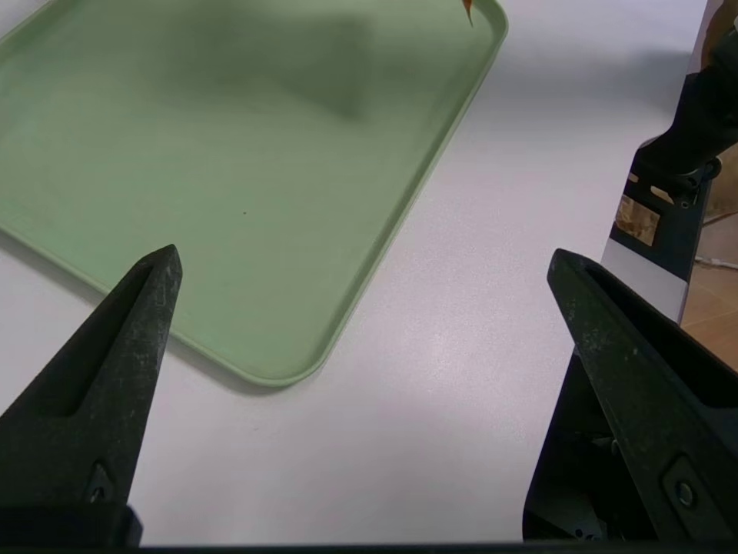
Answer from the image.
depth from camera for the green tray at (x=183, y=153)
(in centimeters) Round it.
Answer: approximately 30 cm
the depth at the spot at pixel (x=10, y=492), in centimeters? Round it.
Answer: approximately 6 cm
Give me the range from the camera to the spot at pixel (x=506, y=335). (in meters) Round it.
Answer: approximately 0.33 m
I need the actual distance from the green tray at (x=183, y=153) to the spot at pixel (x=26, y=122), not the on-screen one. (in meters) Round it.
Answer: approximately 0.09 m
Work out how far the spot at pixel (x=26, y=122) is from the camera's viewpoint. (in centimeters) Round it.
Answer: approximately 28 cm
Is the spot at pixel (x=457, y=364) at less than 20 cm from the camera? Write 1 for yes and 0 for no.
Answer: 0
